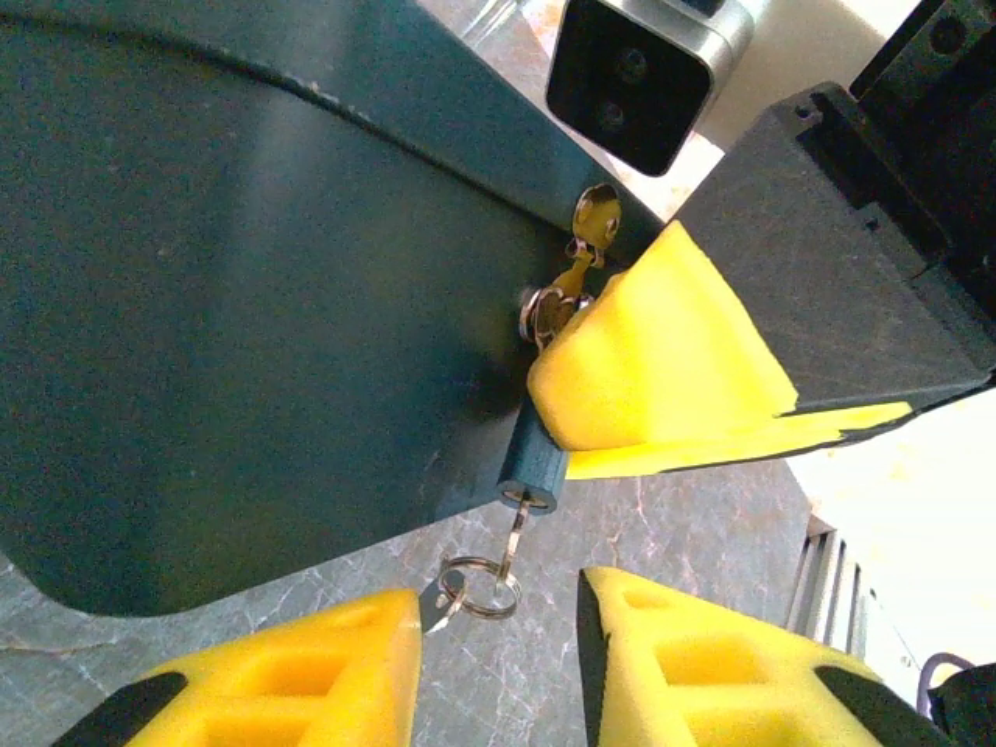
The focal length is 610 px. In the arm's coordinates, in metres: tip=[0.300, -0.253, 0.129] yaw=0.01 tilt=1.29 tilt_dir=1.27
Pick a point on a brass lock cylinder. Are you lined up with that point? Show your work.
Brass lock cylinder: pixel (545, 316)
Where the gripper would land if lowered straight down: (173, 716)
Offset right in the picture ≈ -0.006 m (measured in the arm's xy plane; from this camera angle, the point appears right of the landing spot)
Offset up in the picture ≈ 0.046 m
Picture right, in the arm's axes = (cos(yaw), sin(yaw)) = (cos(0.01), sin(0.01)) = (1.000, 0.010)
Picture up, in the arm's axes = (-sin(yaw), cos(yaw)) = (-0.010, 1.000)
Move = offset right × picture right + offset up × picture up = -0.006 × (1.000, 0.010) + 0.046 × (-0.010, 1.000) = (-0.006, 0.046) m
Goal = tip + move = (0.300, -0.253) + (-0.006, 0.046) = (0.294, -0.207) m
Length of the move = √((-0.006)² + 0.046²) = 0.046 m
Lined up (within 0.02 m)? 0.046 ≥ 0.02, so no
